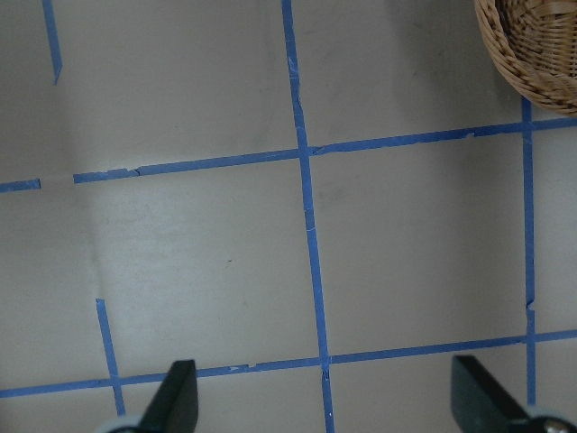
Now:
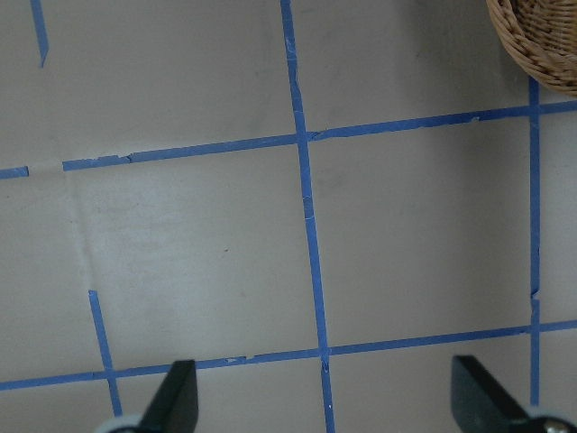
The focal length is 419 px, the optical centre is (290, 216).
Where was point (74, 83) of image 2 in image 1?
[86, 99]
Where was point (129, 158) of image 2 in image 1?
[137, 171]
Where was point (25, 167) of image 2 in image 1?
[37, 179]
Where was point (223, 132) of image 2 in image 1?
[228, 146]
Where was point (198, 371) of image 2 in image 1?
[200, 378]
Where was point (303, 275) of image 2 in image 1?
[304, 285]
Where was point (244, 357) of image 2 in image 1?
[247, 365]
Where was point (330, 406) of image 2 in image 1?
[330, 414]
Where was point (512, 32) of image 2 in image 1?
[504, 53]
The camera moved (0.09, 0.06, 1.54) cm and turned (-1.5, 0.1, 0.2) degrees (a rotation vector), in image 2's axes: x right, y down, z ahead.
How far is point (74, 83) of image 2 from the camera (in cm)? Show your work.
Same point in image 1: (86, 99)
Lens distortion: small
Without the rotation = (86, 99) rotated by (1.5, -0.1, -0.2) degrees = (83, 88)
Shift in x = 83 − 74 = 9 px, too small to triangulate
Depth by eye ≈ 41.7 cm
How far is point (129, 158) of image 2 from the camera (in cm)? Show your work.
Same point in image 1: (137, 171)
Lens distortion: small
Without the rotation = (137, 171) rotated by (1.5, -0.1, -0.2) degrees = (136, 160)
Shift in x = 136 − 129 = 7 px, too small to triangulate
Depth by eye ≈ 43.2 cm
